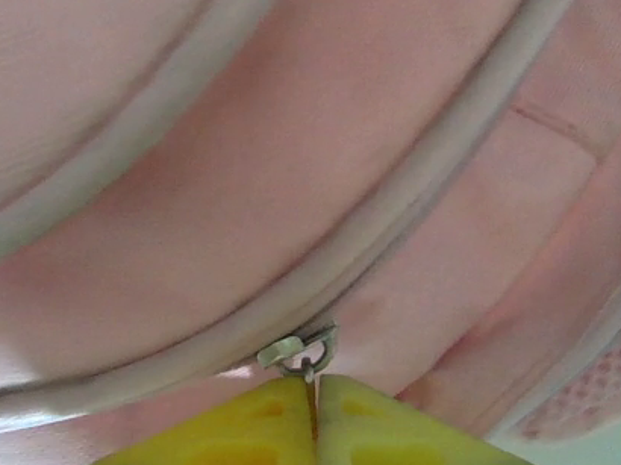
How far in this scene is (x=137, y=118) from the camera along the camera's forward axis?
0.083 metres

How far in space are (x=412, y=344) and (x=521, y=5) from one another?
0.071 meters

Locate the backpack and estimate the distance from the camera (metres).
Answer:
(280, 61), 0.093 metres

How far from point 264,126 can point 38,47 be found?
0.114 ft

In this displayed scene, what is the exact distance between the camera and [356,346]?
0.121m

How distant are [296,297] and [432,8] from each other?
0.052 m

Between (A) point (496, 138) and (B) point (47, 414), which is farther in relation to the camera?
(A) point (496, 138)

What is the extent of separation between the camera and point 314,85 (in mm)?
95

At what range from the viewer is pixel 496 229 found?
12.7cm

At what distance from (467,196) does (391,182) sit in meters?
0.029

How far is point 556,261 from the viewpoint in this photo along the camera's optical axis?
138 millimetres

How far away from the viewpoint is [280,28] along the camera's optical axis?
9.2 centimetres

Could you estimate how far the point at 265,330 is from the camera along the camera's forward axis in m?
0.098

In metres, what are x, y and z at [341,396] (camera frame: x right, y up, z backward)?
(0.004, -0.023, -0.085)

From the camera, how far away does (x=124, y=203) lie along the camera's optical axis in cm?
9.3

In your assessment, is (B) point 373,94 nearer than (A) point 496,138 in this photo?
Yes

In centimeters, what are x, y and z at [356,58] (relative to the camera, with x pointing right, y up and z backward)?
(0.8, 2.8, -9.5)
